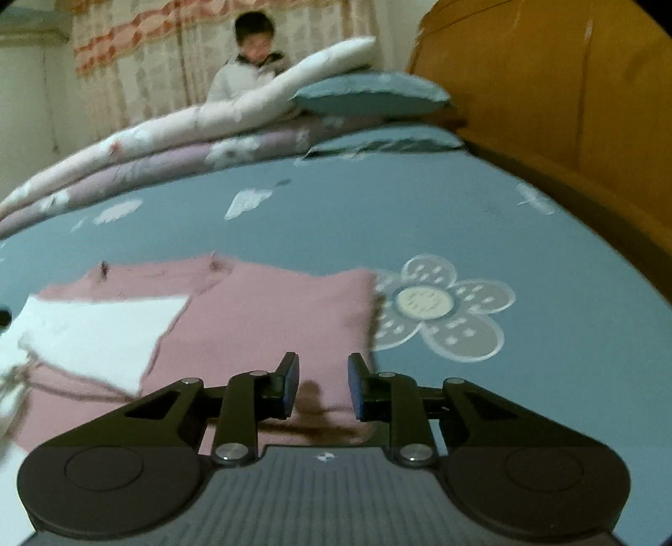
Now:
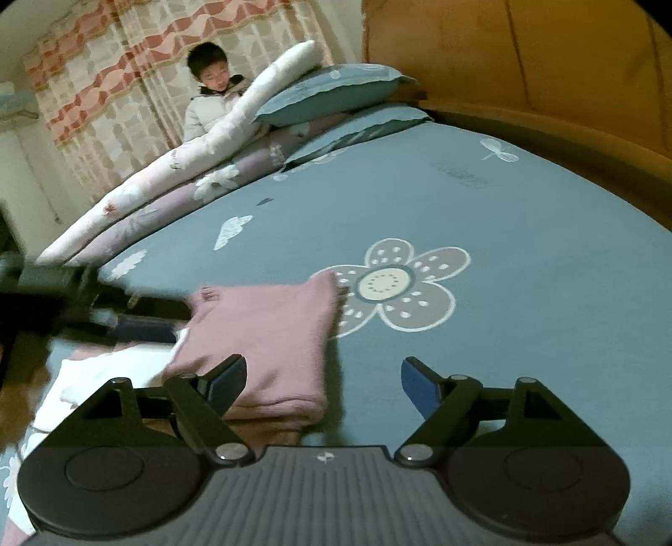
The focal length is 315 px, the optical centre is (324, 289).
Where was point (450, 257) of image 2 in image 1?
[494, 291]
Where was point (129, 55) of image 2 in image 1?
[176, 4]
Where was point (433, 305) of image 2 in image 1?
[479, 338]
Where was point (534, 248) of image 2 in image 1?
[570, 304]
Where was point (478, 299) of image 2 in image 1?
[521, 341]
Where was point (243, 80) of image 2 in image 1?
[281, 59]
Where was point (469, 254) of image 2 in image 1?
[514, 294]
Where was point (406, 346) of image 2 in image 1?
[453, 375]
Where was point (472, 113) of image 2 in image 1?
[513, 156]
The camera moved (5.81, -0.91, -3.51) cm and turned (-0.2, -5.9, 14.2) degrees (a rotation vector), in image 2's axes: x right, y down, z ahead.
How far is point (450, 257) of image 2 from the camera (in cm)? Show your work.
In image 1: (494, 291)
Lens distortion: too large to triangulate
Depth by eye ~ 27.7 cm
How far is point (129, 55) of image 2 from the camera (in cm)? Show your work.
In image 1: (176, 4)
Lens distortion: too large to triangulate
Depth by eye ~ 152.3 cm
